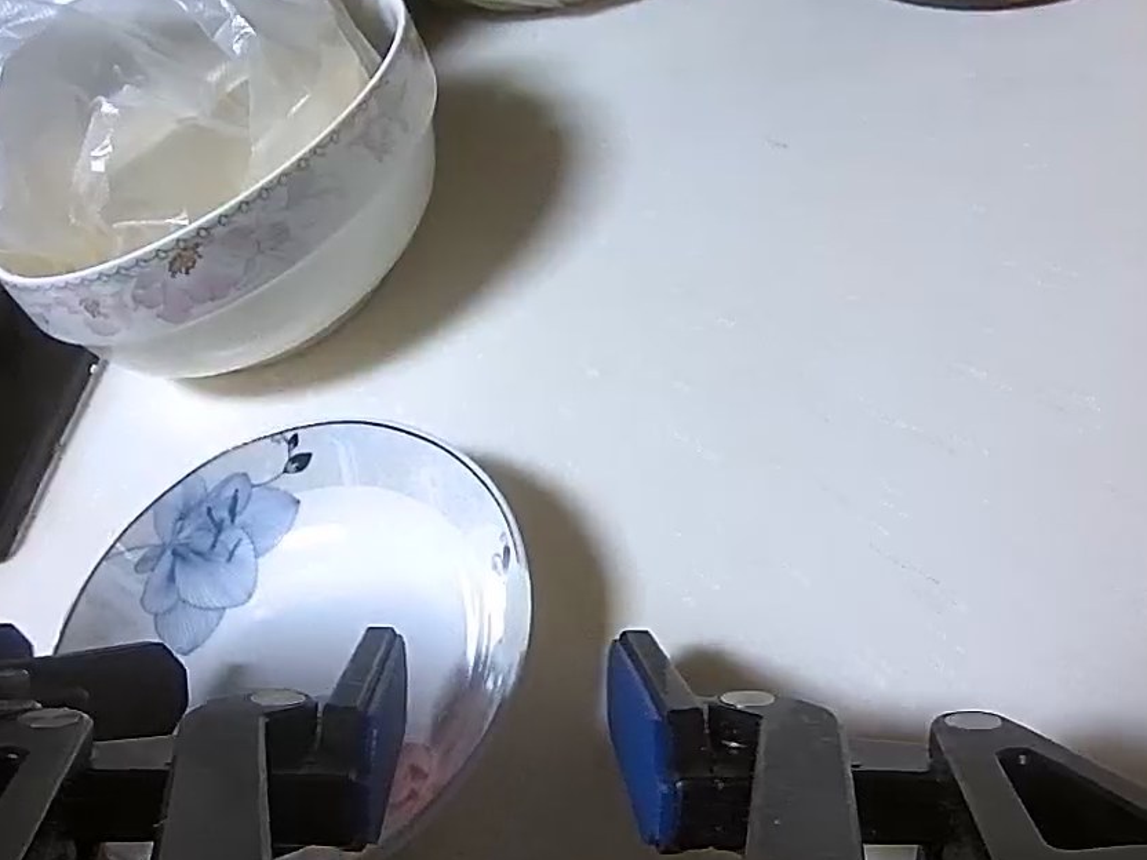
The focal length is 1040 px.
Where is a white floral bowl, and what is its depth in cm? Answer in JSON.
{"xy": [255, 279], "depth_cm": 22.5}
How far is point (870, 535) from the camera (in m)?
0.181
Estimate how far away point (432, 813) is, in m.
0.167
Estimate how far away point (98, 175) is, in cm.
22.0
